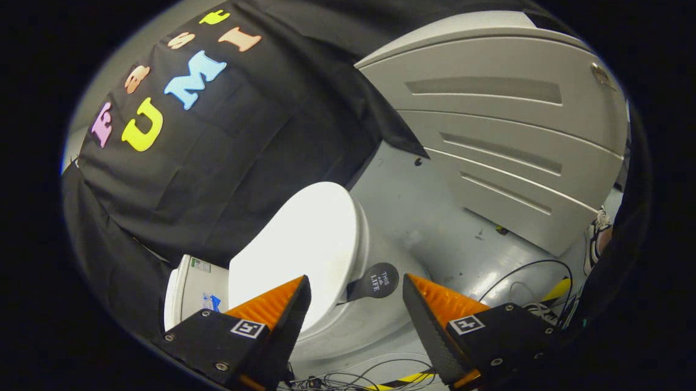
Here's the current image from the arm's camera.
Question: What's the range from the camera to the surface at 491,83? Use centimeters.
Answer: The camera is 13cm from the surface at 491,83.

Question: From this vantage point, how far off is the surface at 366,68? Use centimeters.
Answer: Maybe 26cm.

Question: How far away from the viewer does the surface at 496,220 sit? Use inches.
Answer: Depth: 16in.

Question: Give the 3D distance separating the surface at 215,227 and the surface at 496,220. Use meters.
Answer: Approximately 1.24m.

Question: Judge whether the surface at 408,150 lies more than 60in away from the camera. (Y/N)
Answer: N

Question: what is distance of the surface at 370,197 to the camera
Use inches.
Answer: The surface at 370,197 sits about 36in away.

